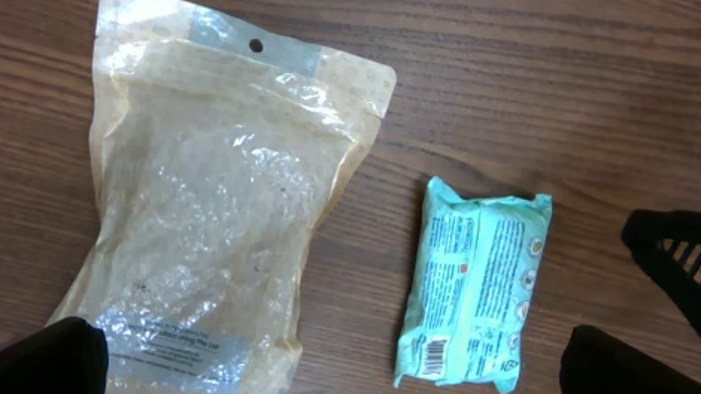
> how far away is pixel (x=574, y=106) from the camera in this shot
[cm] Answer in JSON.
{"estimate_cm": 31.1}
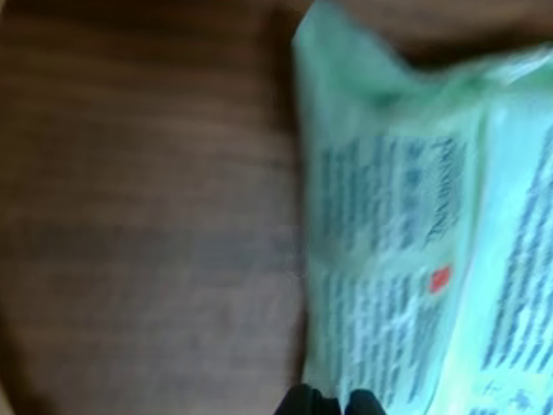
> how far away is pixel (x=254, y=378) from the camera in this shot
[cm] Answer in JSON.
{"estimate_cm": 15.5}
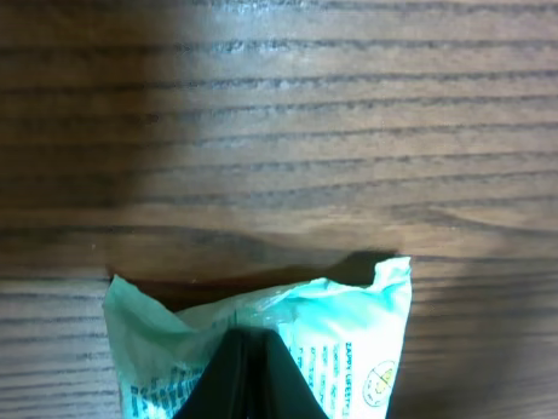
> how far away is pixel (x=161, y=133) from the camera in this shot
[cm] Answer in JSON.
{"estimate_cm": 8.2}
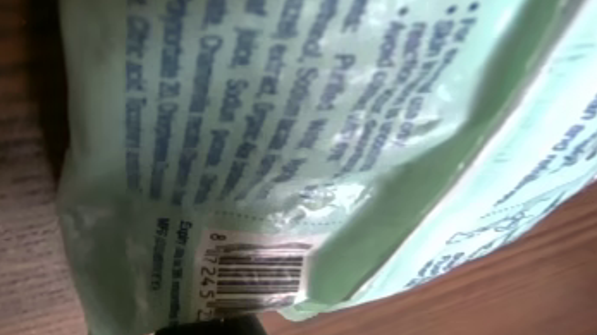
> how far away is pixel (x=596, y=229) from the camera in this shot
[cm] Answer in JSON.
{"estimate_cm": 18.8}
